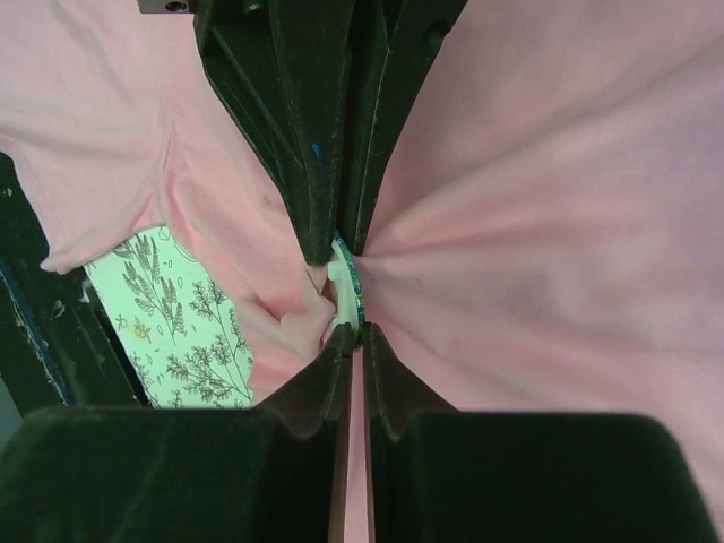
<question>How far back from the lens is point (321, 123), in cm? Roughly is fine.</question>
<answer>Close to 11 centimetres.</answer>
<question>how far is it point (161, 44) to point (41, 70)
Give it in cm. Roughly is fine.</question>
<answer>About 10 centimetres apart.</answer>
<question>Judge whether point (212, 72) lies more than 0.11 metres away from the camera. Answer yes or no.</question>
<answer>Yes</answer>
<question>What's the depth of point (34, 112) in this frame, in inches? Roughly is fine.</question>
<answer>Around 11 inches.</answer>
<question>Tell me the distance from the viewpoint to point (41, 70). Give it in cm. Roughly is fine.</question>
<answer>About 28 centimetres.</answer>
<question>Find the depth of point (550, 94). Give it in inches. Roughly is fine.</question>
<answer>The depth is 7 inches.</answer>
